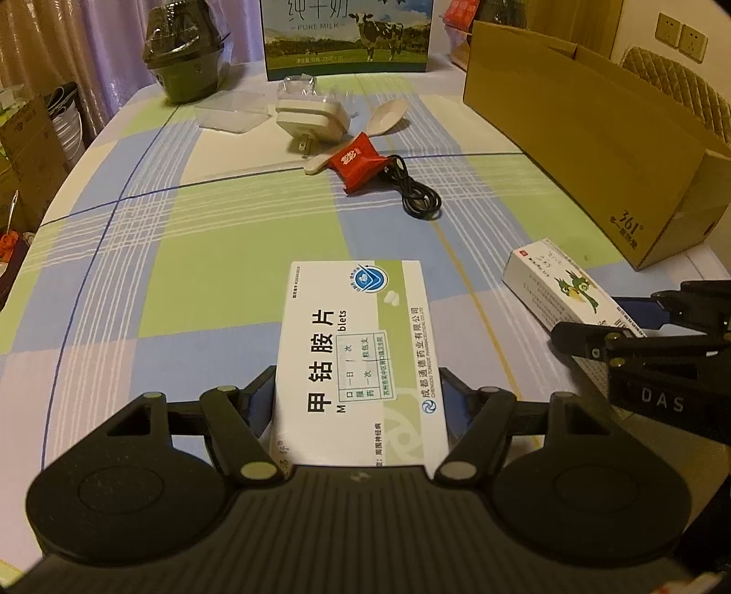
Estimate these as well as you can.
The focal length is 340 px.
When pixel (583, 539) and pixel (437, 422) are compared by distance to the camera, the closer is pixel (583, 539).
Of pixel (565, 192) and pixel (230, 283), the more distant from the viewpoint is pixel (565, 192).
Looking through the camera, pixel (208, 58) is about 367 mm away.
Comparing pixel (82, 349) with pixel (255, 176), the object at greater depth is pixel (255, 176).
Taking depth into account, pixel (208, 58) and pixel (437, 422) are 522 mm apart.
